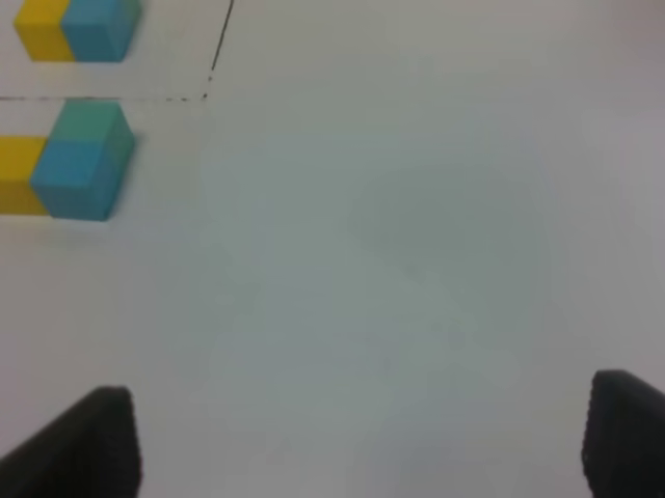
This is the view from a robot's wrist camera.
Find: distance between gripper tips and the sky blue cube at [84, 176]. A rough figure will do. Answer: The Euclidean distance from the gripper fingertips to the sky blue cube at [84, 176] is 35 centimetres.
